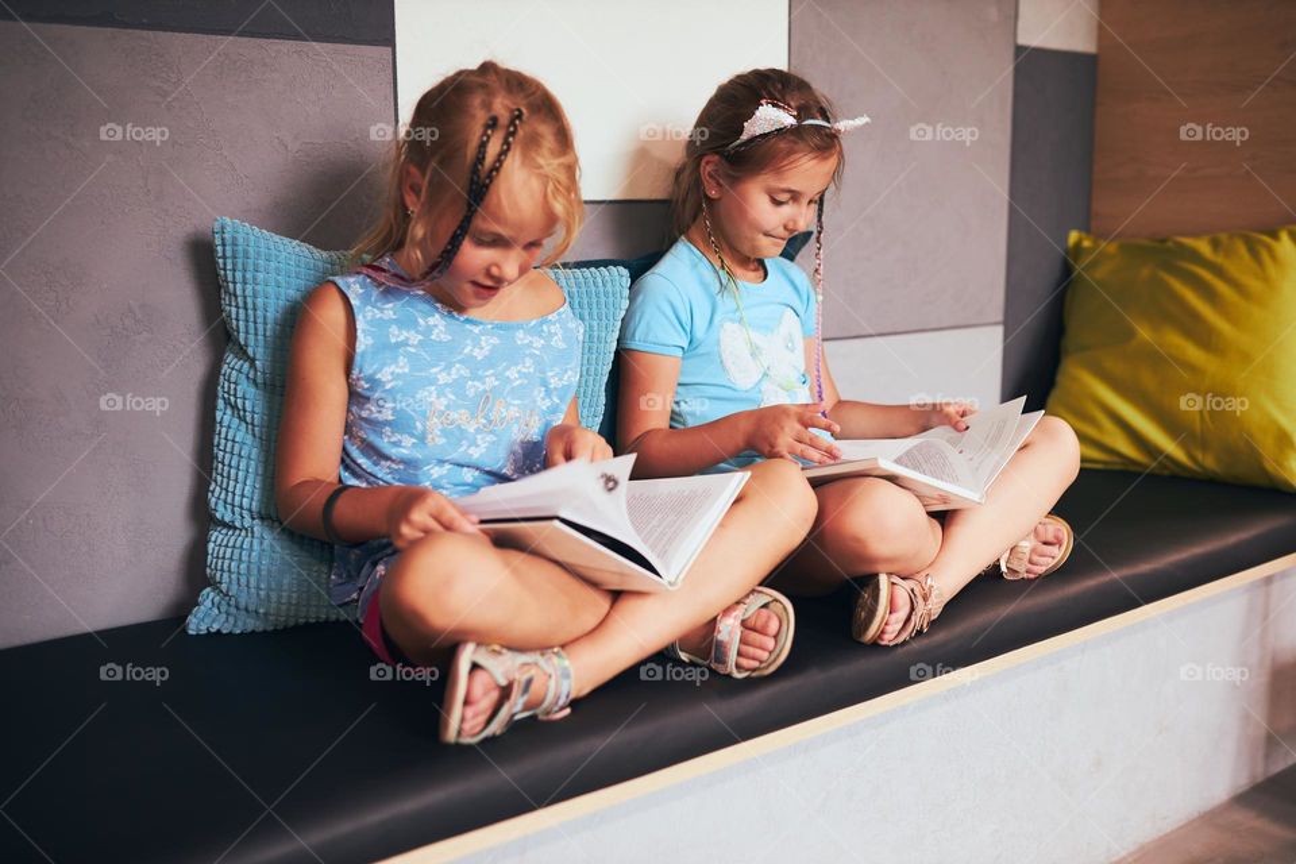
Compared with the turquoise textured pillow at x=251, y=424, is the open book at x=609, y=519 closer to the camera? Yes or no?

Yes.

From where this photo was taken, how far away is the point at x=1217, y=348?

2.41 m.

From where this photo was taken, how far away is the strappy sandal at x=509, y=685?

1.51 m.

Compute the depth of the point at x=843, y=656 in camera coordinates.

1.70 m.

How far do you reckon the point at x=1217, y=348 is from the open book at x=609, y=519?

1.26 m.

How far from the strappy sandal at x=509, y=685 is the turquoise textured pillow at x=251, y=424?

0.47 m.

